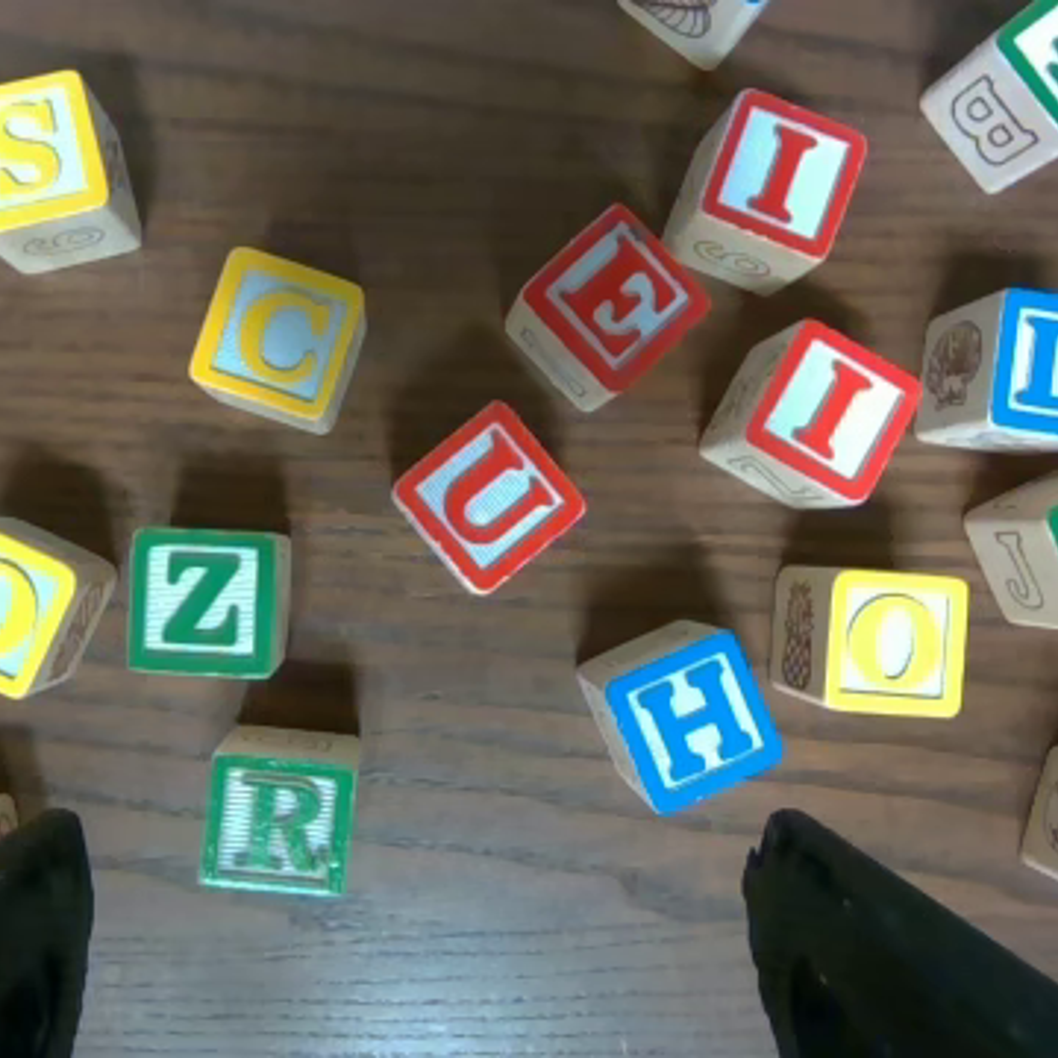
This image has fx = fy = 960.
the yellow cube at (283,324) z distance from camera = 0.197 m
gripper opening for the yellow cube at (283,324) = 0.032 m
distance from the blue-lettered cube at (671,689) to the yellow cube at (283,324) = 0.110 m
